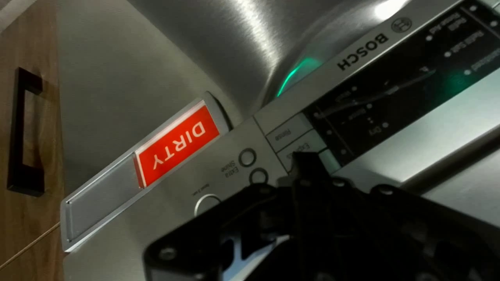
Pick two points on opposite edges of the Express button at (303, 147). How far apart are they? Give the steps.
Physical size ≈ 2.9 cm
Edges: (281, 162), (320, 137)
Size in the image = √((320 − 281)² + (162 − 137)²) = 46 px
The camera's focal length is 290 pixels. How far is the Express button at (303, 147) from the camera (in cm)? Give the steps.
Distance = focal length × physical size / size in the image = 290 × 2.9 / 46 = 18.3 cm
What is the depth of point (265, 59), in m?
0.24
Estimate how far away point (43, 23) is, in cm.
55.4
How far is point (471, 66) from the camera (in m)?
0.16
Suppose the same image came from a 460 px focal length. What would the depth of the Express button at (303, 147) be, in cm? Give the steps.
Distance = focal length × physical size / size in the image = 460 × 2.9 / 46 = 29.0 cm
